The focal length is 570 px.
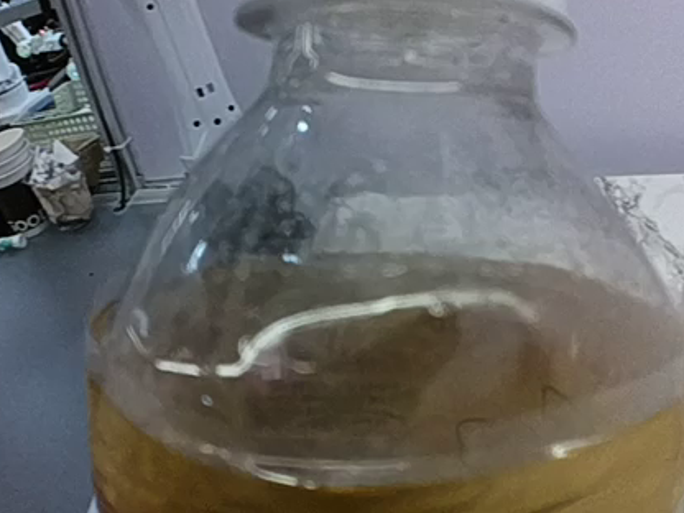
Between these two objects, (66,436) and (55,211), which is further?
(55,211)

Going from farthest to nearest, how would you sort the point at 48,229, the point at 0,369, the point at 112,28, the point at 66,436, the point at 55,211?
the point at 48,229 > the point at 55,211 > the point at 112,28 > the point at 0,369 > the point at 66,436

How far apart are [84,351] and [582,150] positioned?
637 mm

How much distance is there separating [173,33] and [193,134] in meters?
0.09

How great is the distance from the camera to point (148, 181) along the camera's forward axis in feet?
2.62

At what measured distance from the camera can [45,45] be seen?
3.560 ft

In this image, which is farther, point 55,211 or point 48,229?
point 48,229

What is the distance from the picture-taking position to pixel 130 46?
2.192ft

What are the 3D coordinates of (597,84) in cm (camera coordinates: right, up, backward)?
(31.1, 20.7, -62.0)

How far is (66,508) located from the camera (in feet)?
1.31

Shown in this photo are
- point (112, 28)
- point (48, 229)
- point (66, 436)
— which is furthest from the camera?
point (48, 229)

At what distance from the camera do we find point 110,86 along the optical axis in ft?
2.32

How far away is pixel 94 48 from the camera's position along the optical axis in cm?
66.9

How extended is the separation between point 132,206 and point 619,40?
676mm

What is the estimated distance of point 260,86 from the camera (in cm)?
70.4

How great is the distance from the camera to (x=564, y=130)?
26.10 inches

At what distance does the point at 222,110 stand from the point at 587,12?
16.78 inches

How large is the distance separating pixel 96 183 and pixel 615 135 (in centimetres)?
75.4

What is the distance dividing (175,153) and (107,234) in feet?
0.49

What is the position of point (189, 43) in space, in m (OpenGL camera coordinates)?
(-0.128, 0.177, -0.441)

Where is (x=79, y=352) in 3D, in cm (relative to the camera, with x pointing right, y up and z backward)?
(-27.4, -10.2, -54.5)

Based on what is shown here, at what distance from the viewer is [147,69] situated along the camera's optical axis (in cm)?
68.9

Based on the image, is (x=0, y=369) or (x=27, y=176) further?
(x=27, y=176)
